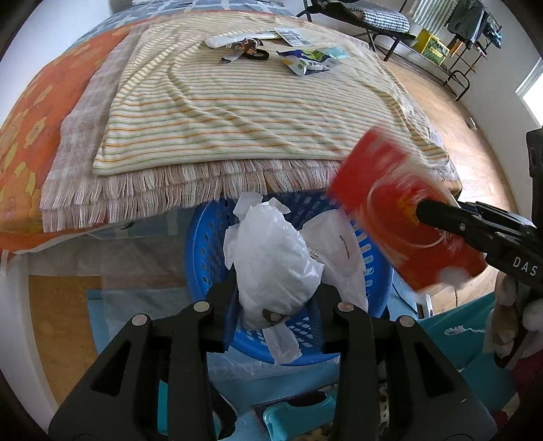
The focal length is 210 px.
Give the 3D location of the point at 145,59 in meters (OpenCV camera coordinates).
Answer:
(-0.196, -0.239, 0.210)

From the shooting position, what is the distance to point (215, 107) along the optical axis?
0.20m

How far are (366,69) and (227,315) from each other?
48.7 centimetres

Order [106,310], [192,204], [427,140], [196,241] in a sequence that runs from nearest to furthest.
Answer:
[192,204] → [196,241] → [427,140] → [106,310]

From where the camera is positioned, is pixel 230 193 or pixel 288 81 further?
pixel 288 81

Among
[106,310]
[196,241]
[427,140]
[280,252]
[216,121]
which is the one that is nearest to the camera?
[280,252]

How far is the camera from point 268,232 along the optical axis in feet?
0.27

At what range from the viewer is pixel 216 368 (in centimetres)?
33.7

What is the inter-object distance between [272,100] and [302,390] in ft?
1.81

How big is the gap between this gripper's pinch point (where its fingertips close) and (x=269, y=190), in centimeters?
7.2

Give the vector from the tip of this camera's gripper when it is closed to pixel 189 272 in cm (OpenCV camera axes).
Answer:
(-8.1, 2.3, 5.8)

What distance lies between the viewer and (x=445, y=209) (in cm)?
9.8

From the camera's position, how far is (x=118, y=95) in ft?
0.55

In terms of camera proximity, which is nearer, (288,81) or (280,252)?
(280,252)

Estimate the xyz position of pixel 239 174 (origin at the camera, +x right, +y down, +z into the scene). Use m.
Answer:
(-0.028, -0.034, 0.175)

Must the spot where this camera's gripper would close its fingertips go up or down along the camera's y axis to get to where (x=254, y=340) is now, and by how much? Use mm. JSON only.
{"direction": "down", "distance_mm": 106}

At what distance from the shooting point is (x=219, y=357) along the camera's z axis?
1.139 feet

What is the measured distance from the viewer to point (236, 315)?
0.262 ft

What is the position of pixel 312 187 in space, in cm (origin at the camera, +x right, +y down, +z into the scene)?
(3.7, -2.5, 19.1)

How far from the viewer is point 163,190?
0.16 metres

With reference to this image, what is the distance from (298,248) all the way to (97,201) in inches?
7.14

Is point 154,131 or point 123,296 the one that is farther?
point 123,296

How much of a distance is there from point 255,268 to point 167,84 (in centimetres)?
24.3

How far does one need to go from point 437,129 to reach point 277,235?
149.2 centimetres

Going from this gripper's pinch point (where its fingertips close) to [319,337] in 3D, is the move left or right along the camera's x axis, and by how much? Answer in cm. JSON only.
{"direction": "right", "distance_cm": 1.8}

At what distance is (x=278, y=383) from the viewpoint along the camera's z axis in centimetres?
34.8

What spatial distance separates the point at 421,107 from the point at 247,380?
1.66 m
